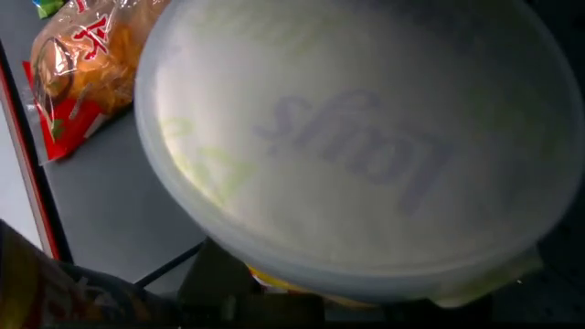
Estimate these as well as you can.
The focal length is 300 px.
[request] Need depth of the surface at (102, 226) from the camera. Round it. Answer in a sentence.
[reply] The surface at (102, 226) sits 26 cm from the camera.
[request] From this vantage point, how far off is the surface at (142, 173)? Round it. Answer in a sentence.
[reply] The surface at (142, 173) appears at a camera distance of 30 cm.
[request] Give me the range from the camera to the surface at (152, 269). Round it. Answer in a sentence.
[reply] In this image, the depth of the surface at (152, 269) is roughly 24 cm.
